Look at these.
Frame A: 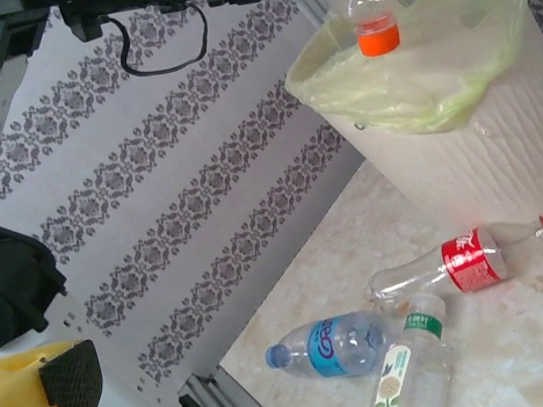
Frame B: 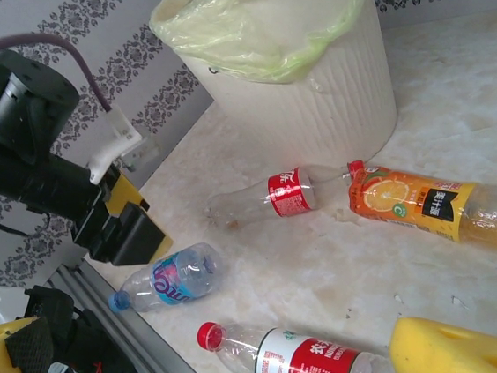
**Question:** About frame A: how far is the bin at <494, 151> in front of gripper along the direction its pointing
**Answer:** 35.6 cm

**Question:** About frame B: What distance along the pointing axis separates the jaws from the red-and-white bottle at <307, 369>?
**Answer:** 14.4 cm

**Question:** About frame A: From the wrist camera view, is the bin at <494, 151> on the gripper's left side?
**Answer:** no

